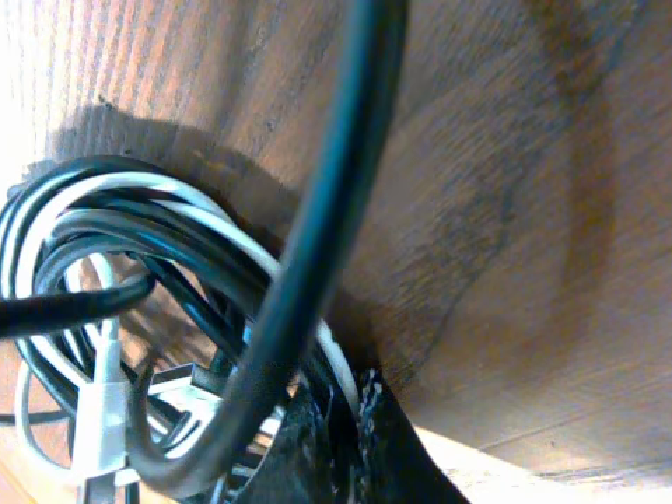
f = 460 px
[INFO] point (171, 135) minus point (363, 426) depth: 2.1 centimeters
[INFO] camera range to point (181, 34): 7.8 centimeters
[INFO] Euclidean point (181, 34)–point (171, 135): 2.1 centimeters
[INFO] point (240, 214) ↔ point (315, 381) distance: 3.6 centimeters
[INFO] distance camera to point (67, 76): 10.3 centimeters
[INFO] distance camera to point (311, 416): 7.6 centimeters
